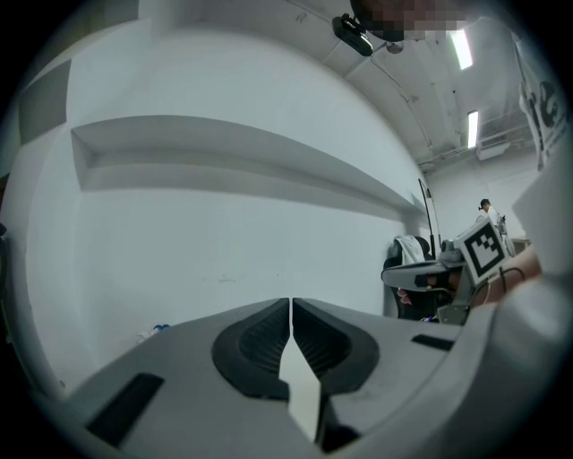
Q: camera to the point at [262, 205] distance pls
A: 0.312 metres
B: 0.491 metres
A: B
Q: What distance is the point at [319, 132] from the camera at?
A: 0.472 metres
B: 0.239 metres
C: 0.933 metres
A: A
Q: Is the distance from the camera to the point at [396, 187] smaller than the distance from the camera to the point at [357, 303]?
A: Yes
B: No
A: B
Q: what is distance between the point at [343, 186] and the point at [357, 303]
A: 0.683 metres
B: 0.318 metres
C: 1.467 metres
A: A
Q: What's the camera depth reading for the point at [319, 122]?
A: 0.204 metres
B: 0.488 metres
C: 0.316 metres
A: B
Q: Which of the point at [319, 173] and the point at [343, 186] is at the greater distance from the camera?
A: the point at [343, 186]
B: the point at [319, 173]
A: A
